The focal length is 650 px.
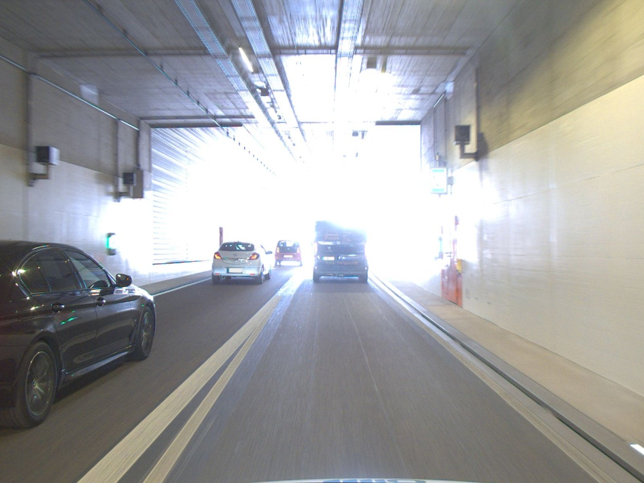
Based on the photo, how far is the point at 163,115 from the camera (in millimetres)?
19393

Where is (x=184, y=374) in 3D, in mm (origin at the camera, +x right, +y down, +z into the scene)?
(-1562, 1446, 7447)

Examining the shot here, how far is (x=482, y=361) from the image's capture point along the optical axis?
8244 millimetres

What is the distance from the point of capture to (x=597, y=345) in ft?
24.5

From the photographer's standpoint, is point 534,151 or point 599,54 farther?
point 534,151

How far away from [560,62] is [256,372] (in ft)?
17.9

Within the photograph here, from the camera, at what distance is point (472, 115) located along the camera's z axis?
43.9 feet

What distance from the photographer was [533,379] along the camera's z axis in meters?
7.01

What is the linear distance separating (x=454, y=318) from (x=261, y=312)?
13.1 ft

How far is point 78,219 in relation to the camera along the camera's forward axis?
15.2 meters

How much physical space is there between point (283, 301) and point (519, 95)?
7930mm

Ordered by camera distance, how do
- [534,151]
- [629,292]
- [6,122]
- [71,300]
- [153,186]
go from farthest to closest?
[153,186] → [6,122] → [534,151] → [629,292] → [71,300]

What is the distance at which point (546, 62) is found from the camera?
29.6 ft

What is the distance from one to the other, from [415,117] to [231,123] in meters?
5.89

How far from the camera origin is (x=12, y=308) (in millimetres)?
5003

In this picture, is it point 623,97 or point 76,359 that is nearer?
point 623,97

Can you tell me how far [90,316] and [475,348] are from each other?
5.35 m

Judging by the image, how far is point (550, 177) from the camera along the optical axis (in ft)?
29.1

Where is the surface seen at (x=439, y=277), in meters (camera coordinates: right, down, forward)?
(3.21, 0.94, 17.72)

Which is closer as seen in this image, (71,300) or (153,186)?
(71,300)

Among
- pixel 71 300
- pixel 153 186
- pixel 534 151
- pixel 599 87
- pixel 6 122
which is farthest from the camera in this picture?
pixel 153 186

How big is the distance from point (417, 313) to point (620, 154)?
720 cm

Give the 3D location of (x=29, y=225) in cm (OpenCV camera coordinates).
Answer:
(-572, -31, 1290)
